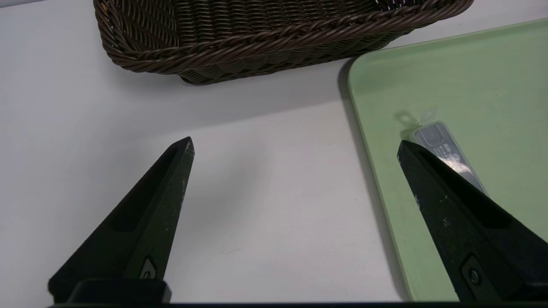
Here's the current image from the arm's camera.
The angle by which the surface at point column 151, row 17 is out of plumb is 14 degrees.
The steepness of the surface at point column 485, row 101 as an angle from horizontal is 0 degrees.
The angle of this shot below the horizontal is 74 degrees.
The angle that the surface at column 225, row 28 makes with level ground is 1 degree.
